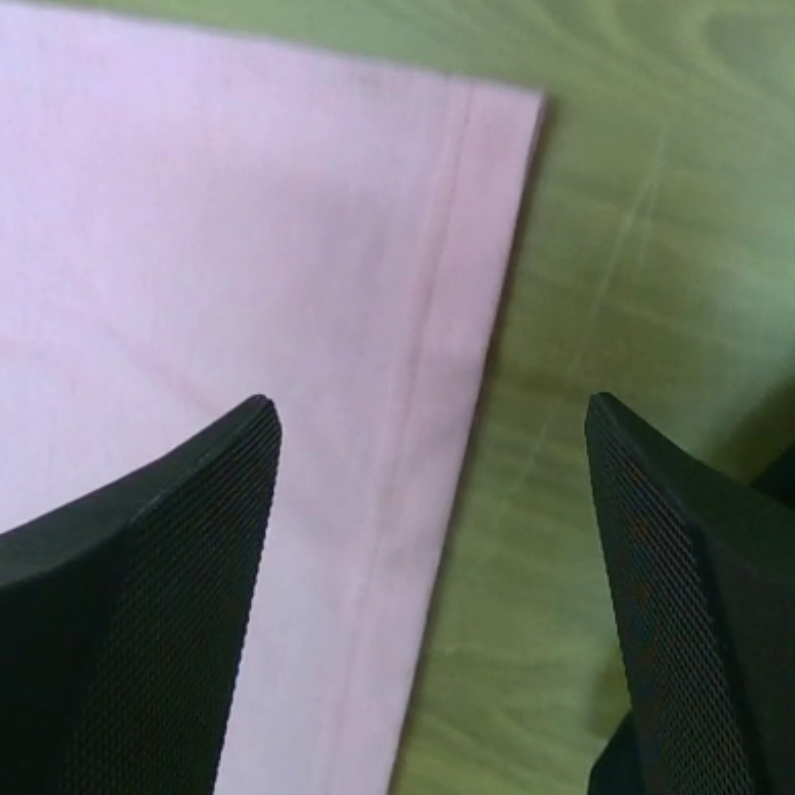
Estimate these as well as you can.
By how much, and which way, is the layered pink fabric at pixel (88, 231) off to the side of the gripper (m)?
0.093 m to the left
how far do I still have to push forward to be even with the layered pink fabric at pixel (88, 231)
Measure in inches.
2.9 in
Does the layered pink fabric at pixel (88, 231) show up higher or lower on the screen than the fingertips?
higher
